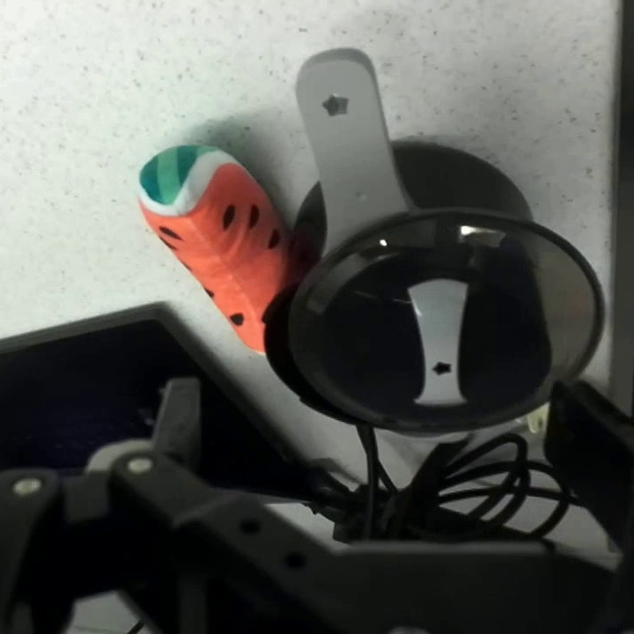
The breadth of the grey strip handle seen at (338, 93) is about 0.023 m.
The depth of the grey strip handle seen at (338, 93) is 0.187 m.
